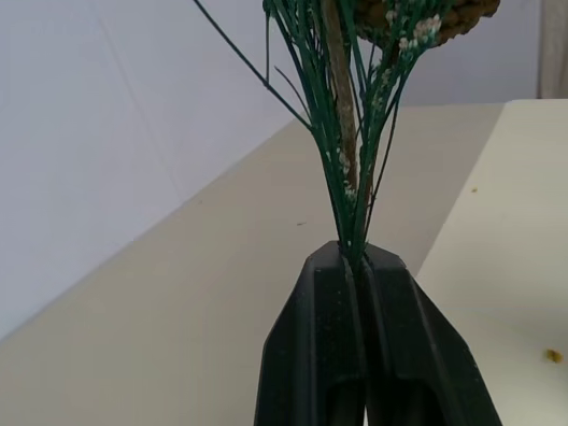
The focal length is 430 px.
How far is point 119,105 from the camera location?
1.634 feet

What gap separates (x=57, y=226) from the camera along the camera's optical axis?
1.482 feet

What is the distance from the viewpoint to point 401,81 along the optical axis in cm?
9.6

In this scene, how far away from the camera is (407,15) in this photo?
0.301 feet

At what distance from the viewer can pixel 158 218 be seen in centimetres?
55.2

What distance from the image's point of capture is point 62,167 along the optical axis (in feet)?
1.48

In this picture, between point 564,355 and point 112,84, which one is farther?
point 112,84

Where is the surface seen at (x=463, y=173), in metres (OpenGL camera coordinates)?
(0.215, 0.047, -0.499)

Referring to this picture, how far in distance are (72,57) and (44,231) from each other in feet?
0.60

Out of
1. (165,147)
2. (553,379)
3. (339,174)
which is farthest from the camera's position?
(165,147)

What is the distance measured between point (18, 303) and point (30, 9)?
0.938 ft

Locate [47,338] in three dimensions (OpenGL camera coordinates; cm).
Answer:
(-23.1, -12.3, -42.0)

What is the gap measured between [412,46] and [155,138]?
48.7 cm

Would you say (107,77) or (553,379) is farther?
(107,77)

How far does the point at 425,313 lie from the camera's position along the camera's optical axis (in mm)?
69

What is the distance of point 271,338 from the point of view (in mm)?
69

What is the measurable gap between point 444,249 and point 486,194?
108 mm

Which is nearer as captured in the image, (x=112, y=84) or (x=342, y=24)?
(x=342, y=24)

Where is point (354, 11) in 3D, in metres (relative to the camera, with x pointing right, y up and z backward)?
(0.016, 0.045, -0.095)

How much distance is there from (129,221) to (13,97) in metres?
0.17

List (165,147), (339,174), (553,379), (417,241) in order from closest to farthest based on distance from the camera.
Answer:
(339,174) < (553,379) < (417,241) < (165,147)

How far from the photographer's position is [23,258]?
42.6cm

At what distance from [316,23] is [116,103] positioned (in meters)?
0.45
